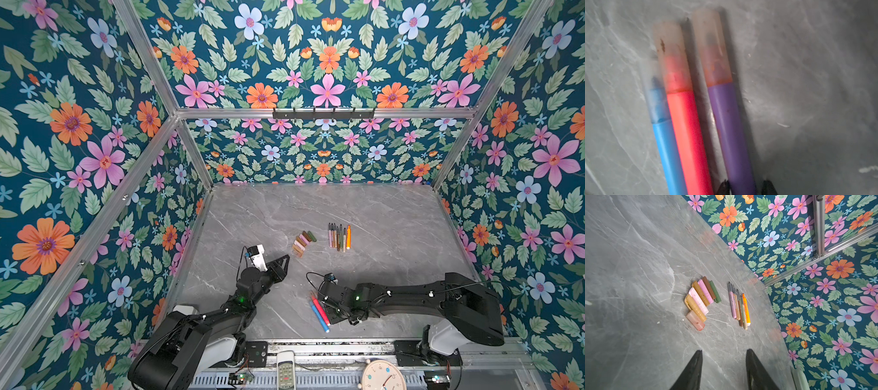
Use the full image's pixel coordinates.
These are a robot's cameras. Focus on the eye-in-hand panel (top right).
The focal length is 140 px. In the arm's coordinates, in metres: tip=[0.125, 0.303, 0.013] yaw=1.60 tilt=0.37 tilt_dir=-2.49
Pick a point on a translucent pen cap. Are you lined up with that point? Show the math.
Translucent pen cap: at (712, 48)
Going straight down, the gripper lands at: (743, 188)
Error right in the image ≈ -0.015 m
Error up in the image ≈ 0.081 m
Image right, in the arm's axes = (cos(yaw), sin(yaw)) = (cos(1.60), sin(1.60)) = (-0.029, 1.000)
Image up, in the arm's axes = (-sin(yaw), cos(yaw)) = (-1.000, -0.029)
Move = error right × image right + error up × image up = -0.015 × (-0.029, 1.000) + 0.081 × (-1.000, -0.029) = (-0.081, -0.017) m
Target = tip + move = (0.125, 0.303) + (-0.081, -0.017) = (0.044, 0.286) m
Distance to move = √((-0.081)² + (-0.017)²) = 0.083 m
Lined up (within 0.02 m)? 0.083 ≥ 0.02, so no
